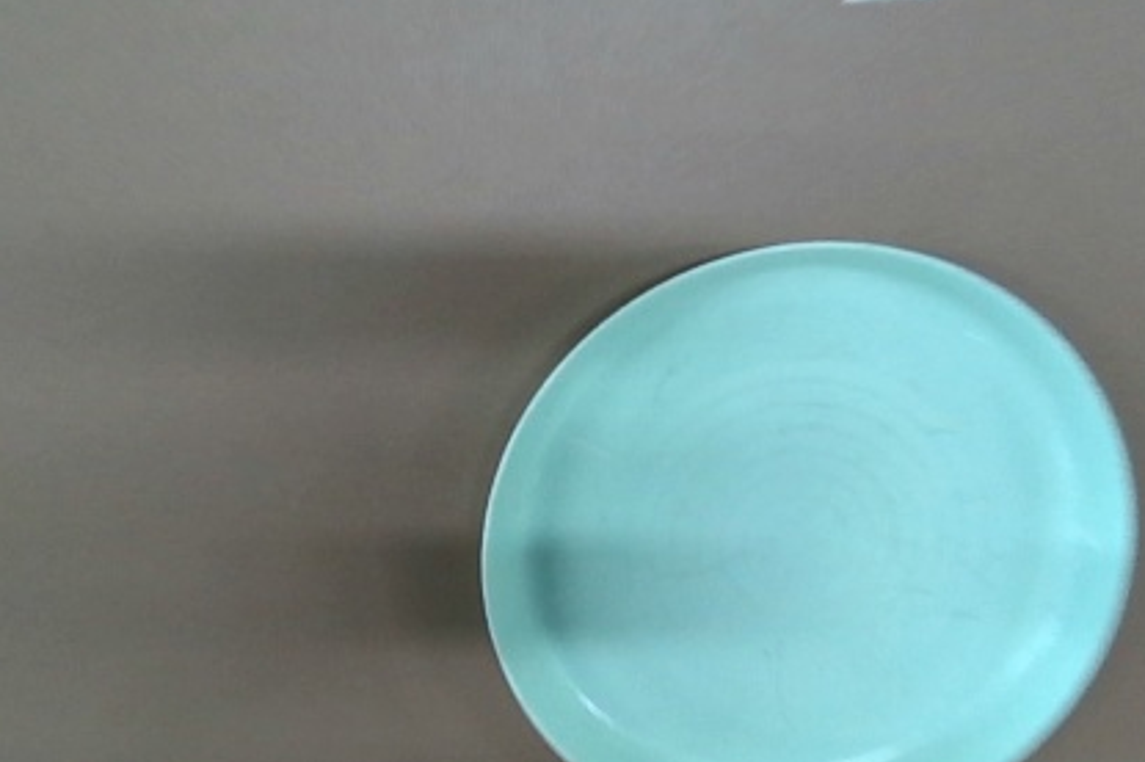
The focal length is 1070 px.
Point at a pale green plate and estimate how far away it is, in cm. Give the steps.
Location: (807, 556)
Edges: (484, 543), (1132, 543)
Size in the image = 1132 − 484 = 648 px
Physical size ≈ 18.7 cm
Distance = focal length × physical size ÷ size in the image = 1070 × 18.7 ÷ 648 = 30.9 cm
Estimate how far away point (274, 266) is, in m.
0.295
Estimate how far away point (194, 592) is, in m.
0.322
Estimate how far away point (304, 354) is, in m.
0.303
